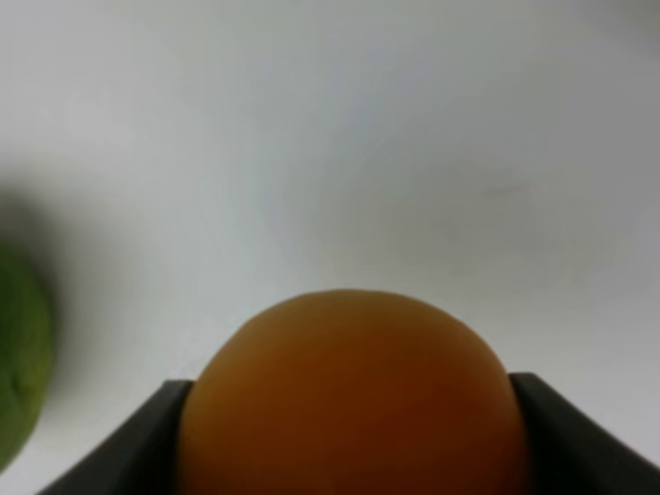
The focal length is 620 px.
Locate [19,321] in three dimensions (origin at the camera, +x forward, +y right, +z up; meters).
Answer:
(0.185, -0.091, -0.020)

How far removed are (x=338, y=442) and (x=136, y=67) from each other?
13.7 centimetres

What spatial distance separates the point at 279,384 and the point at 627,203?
0.469 feet

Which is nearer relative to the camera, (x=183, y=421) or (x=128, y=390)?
(x=183, y=421)

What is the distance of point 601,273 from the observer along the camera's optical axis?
0.199 m

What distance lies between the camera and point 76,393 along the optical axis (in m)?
0.212

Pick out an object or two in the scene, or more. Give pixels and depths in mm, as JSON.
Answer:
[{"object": "red-yellow peach-like fruit", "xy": [352, 397], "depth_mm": 92}]

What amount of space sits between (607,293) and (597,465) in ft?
0.425

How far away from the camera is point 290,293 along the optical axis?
0.659ft

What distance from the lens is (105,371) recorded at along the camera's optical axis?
0.210 meters

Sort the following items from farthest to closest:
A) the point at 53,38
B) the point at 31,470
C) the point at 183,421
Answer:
1. the point at 31,470
2. the point at 53,38
3. the point at 183,421

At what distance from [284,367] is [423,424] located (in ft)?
0.076

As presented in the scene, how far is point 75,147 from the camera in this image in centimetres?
18.9

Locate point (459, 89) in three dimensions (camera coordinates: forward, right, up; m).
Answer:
(0.183, 0.038, 0.048)

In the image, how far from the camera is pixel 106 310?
0.204m

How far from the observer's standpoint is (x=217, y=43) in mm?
180

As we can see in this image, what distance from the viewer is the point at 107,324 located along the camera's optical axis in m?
0.205
